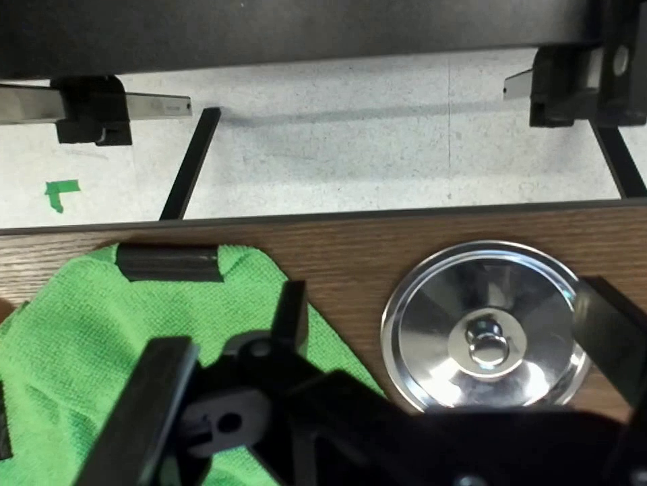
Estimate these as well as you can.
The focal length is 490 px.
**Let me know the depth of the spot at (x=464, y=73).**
85.8 cm

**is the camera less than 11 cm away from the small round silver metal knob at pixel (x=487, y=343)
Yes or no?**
no

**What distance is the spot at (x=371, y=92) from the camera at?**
90.3 cm

